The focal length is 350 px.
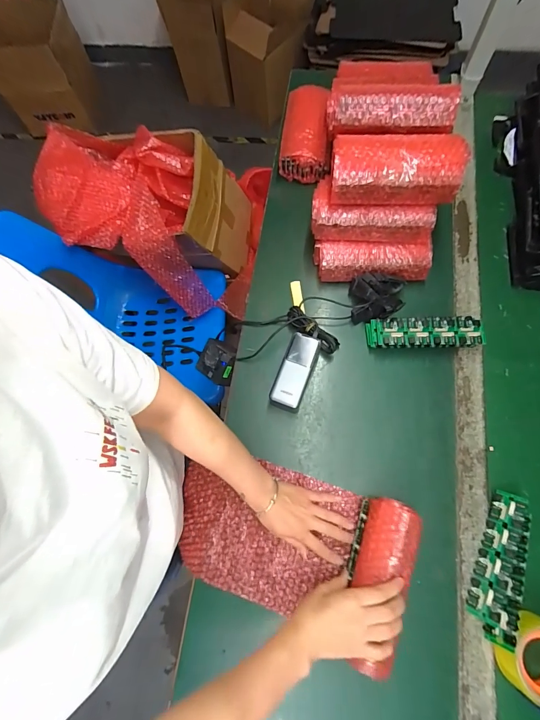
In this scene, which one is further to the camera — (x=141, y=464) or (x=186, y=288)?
(x=186, y=288)

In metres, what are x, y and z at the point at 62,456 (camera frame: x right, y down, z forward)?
(-0.150, 0.070, 0.252)

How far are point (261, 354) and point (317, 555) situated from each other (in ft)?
1.136

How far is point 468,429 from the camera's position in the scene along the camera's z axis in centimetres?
58.7

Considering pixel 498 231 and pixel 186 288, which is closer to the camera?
pixel 498 231

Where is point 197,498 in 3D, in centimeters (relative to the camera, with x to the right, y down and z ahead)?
(-12.1, 23.1, 58.4)

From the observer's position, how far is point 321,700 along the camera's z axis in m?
0.499

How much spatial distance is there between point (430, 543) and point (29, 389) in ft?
1.886

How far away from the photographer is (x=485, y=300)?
2.205 ft

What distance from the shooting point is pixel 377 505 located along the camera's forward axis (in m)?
0.509

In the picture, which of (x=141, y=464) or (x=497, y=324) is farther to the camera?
(x=497, y=324)

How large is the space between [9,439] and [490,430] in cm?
67.7

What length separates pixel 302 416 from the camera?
2.019 ft

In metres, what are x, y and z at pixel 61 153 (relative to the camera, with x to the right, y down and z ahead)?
(-0.538, -0.532, 0.894)

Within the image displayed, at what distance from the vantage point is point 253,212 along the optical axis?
1180mm

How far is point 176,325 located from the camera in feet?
3.399

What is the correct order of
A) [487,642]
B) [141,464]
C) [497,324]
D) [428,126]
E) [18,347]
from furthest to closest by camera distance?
[497,324]
[428,126]
[487,642]
[141,464]
[18,347]

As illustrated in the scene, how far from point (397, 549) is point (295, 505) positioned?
0.150 m

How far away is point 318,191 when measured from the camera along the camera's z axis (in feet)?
2.056

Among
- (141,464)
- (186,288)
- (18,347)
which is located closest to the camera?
(18,347)

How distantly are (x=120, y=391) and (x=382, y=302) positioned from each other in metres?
0.446

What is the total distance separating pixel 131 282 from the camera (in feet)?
3.431

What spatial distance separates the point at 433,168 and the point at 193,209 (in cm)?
55.2
